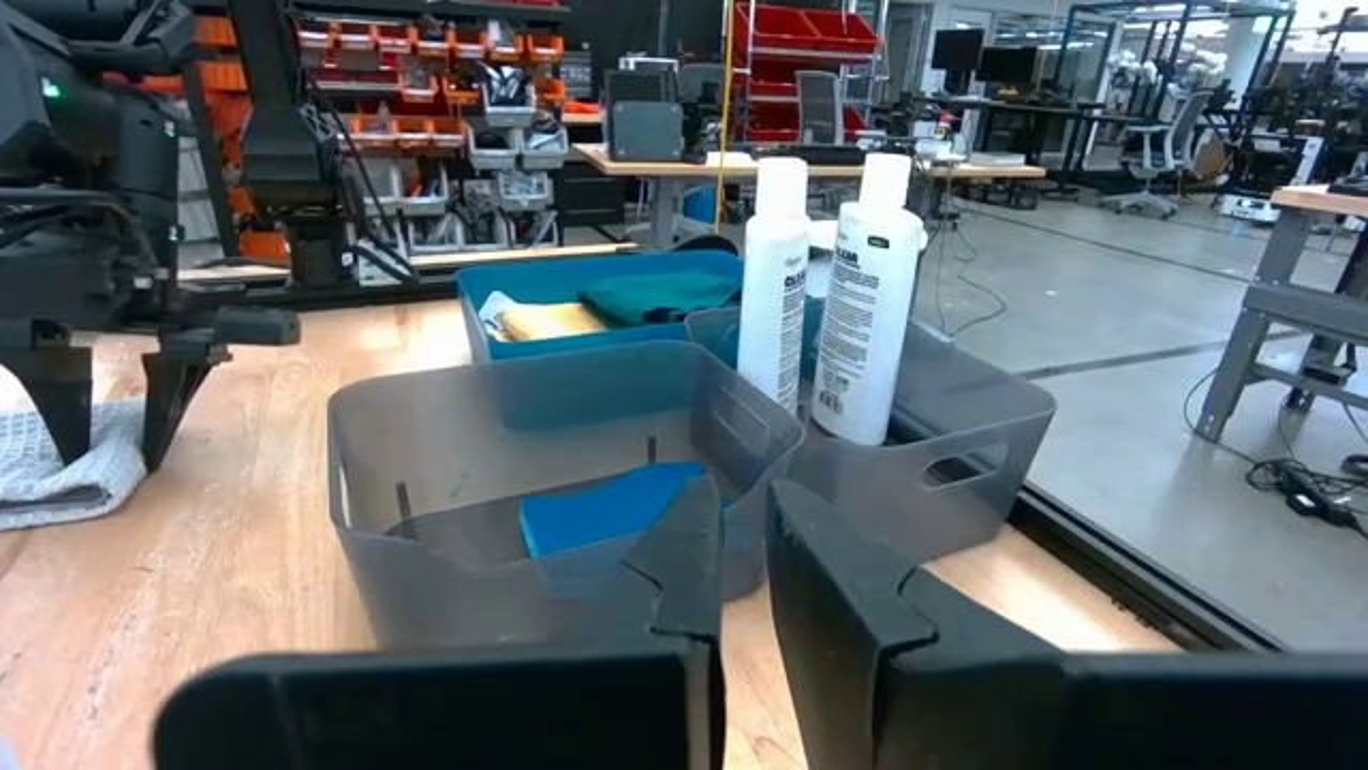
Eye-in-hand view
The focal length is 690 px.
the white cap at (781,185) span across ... 2.7 centimeters
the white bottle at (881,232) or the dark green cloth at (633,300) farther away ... The dark green cloth
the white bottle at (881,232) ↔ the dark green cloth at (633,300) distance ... 21.5 centimeters
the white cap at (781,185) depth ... 36.5 centimeters
